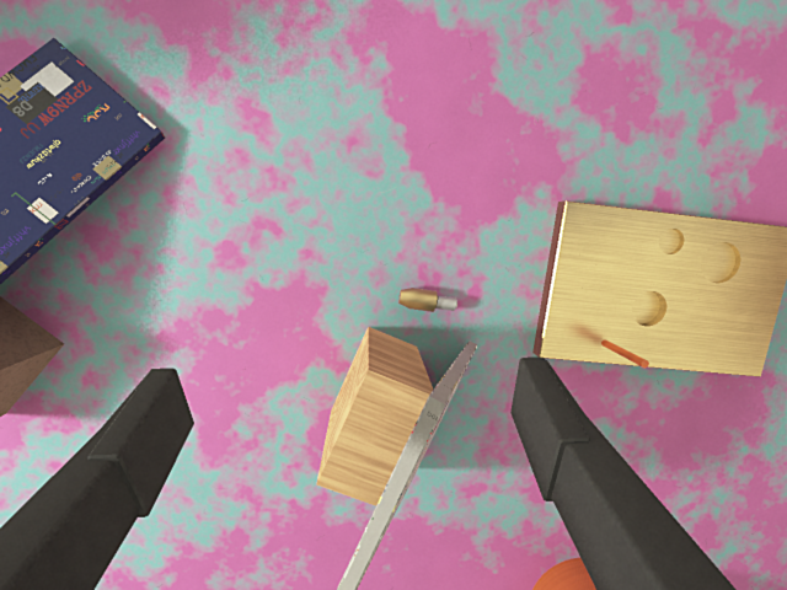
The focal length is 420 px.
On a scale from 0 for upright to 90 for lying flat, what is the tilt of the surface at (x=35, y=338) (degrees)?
0

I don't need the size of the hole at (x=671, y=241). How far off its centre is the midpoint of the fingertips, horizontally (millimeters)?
197

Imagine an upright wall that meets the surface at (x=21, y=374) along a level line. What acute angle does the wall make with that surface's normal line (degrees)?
90

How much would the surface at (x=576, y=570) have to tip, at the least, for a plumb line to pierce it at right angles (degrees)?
86

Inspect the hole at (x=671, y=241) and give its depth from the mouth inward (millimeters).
4

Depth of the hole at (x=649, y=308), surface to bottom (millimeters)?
7

